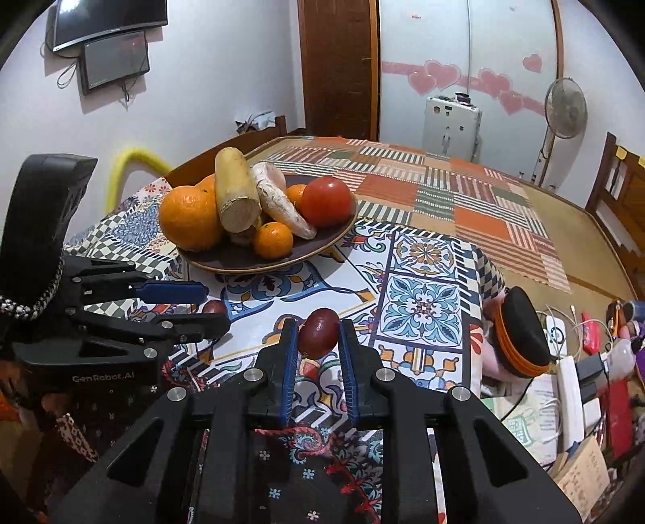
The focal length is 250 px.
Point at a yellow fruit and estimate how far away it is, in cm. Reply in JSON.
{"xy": [189, 221], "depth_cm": 18.3}
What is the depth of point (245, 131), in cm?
170.2
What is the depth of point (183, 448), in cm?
4.9
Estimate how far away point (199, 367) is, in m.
0.148
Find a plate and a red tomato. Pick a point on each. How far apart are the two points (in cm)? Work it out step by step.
Plate: pixel (229, 259), depth ~ 21.7 cm
Red tomato: pixel (327, 200), depth ~ 21.3 cm
Gap in the image plane ~ 10.2 cm
Depth gap = 21.7 - 21.3 = 0.4 cm
Distance = sqrt(gap in the image plane**2 + depth gap**2) = sqrt(10.2**2 + 0.4**2) = 10.2 cm
